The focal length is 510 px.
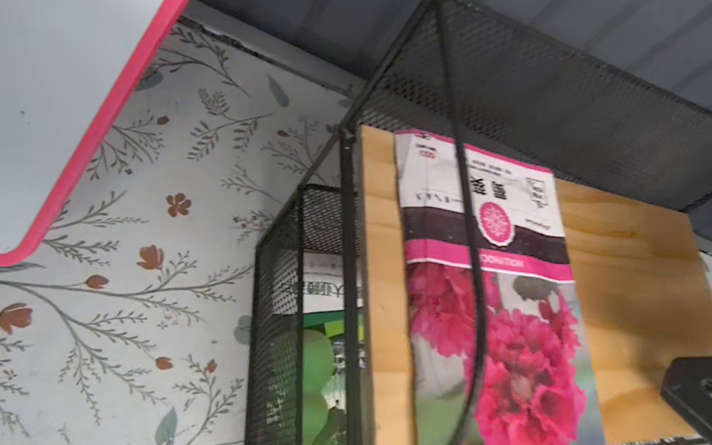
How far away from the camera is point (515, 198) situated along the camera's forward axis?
0.29 meters

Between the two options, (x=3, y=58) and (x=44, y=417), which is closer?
(x=3, y=58)

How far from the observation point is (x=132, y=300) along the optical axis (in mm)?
352

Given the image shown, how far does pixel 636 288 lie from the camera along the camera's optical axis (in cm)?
30.9

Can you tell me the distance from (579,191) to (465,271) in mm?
124

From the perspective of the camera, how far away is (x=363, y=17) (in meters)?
0.47

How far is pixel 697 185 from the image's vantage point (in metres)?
0.34

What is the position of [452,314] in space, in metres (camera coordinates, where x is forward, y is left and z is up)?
(0.237, -0.047, -0.041)

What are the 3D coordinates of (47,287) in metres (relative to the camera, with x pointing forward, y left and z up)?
(0.337, 0.177, -0.036)

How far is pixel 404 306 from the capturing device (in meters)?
0.23

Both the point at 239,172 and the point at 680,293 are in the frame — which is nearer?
the point at 680,293

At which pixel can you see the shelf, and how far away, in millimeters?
[634,272], 315 millimeters

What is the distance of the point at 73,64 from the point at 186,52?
0.21 m

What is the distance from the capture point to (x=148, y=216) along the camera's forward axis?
375 millimetres

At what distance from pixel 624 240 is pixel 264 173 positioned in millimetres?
273

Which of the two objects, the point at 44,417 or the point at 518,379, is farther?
the point at 44,417

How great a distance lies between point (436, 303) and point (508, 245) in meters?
0.06

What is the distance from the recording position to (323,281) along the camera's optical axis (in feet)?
1.29
